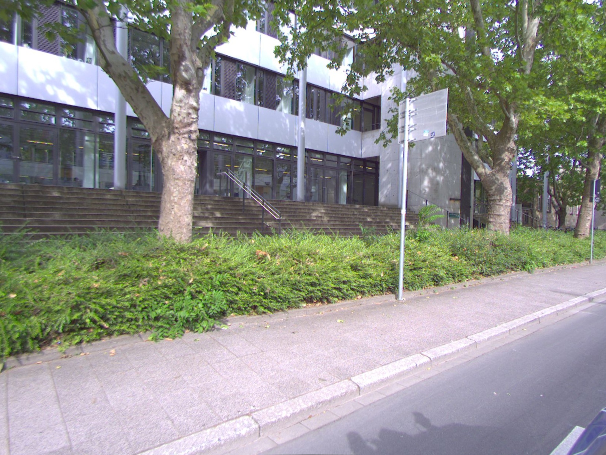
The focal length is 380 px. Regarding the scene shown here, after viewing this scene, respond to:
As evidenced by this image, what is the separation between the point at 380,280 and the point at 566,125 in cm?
1677

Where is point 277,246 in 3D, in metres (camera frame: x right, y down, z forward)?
(-0.42, 0.31, 6.31)

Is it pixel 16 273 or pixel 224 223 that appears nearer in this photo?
pixel 16 273

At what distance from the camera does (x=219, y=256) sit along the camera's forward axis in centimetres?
506

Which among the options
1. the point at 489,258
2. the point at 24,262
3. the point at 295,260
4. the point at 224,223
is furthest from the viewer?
the point at 224,223

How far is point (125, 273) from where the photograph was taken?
4.49m

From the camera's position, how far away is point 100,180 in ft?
51.0

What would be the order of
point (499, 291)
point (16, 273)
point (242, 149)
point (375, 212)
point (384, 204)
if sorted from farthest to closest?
point (384, 204) → point (242, 149) → point (375, 212) → point (499, 291) → point (16, 273)

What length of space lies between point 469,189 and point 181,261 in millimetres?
23494

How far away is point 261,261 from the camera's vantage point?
6067 mm

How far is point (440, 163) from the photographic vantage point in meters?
22.1

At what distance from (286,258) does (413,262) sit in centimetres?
296

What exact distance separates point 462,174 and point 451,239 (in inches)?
626

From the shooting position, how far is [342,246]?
7369mm

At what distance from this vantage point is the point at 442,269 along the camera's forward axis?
308 inches

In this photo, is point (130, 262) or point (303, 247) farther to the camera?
point (303, 247)

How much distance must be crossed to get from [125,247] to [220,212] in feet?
26.2

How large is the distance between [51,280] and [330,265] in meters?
3.62

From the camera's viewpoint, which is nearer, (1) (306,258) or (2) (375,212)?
(1) (306,258)

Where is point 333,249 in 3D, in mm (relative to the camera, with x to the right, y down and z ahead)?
(553, 379, 6664)

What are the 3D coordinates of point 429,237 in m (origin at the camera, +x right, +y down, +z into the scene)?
(3.37, 0.26, 9.96)

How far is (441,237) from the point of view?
389 inches

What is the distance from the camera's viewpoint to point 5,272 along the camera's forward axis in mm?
4099
